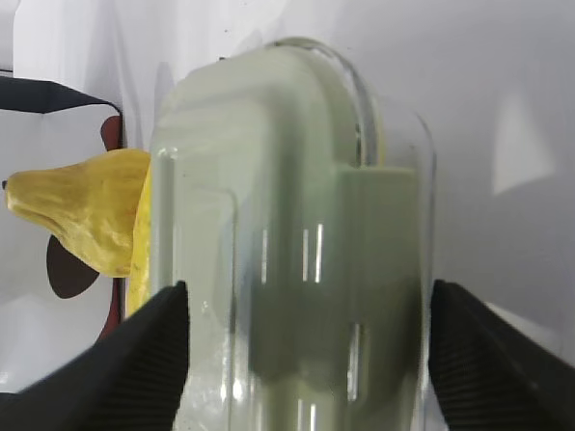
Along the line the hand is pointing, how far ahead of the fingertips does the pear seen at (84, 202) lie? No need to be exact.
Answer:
0.13 m more.
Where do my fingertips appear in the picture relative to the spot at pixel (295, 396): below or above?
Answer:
In the picture, the fingertips are above the spot at pixel (295, 396).
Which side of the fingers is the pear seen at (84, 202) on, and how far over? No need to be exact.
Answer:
0.11 m left or so.
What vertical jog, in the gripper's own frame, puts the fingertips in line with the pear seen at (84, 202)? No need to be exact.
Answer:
Go 0.02 m down.
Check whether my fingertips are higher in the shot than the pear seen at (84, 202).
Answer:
No.
